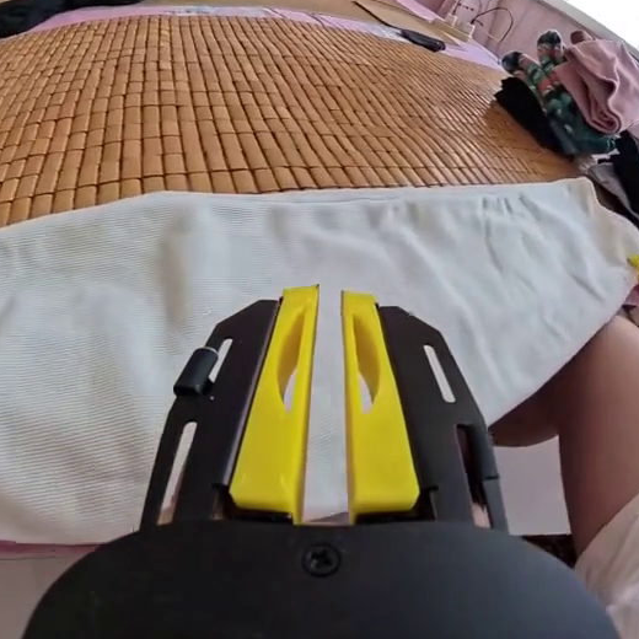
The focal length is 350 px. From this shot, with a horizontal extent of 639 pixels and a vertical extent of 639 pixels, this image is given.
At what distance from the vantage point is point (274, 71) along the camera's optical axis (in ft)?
1.611

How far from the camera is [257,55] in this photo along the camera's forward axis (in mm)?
510

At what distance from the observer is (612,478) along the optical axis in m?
0.235

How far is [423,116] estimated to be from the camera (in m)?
0.538

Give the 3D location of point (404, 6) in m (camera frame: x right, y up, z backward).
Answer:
(0.375, 1.395, -1.123)

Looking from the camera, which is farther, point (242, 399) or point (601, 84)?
point (601, 84)

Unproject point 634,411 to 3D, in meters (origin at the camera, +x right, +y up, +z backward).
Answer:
(0.328, -0.105, -0.265)

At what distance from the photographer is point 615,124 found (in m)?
0.494

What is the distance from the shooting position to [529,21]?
1172mm

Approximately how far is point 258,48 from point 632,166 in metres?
0.856

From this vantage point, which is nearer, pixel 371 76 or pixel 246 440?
pixel 246 440

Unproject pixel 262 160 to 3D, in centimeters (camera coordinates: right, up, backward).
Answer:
(-6.6, 17.8, -36.2)

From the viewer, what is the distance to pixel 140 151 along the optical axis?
323 millimetres

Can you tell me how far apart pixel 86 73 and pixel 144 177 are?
0.306m

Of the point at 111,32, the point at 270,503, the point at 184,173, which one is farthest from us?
the point at 111,32

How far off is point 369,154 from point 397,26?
34.98 inches

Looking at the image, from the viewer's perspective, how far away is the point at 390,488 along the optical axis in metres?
0.065

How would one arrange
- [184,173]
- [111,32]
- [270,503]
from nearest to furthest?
[270,503]
[184,173]
[111,32]

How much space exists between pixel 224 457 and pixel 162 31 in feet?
2.569

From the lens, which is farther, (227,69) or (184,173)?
(227,69)

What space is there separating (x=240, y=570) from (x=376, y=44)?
1000 millimetres

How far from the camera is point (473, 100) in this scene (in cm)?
66.8

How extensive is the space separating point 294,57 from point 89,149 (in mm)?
441
